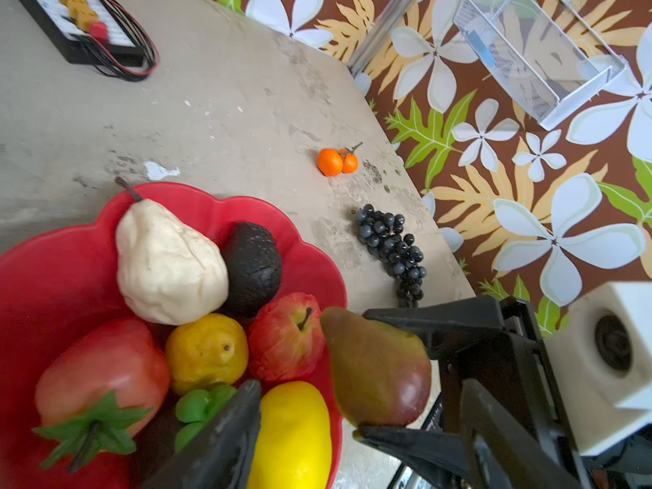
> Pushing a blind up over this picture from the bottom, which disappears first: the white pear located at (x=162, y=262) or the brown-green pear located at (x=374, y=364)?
the brown-green pear
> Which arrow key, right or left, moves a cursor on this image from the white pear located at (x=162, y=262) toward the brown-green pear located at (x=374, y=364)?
right
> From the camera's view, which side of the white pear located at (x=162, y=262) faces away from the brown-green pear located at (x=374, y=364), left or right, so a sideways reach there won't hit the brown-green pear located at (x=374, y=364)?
left
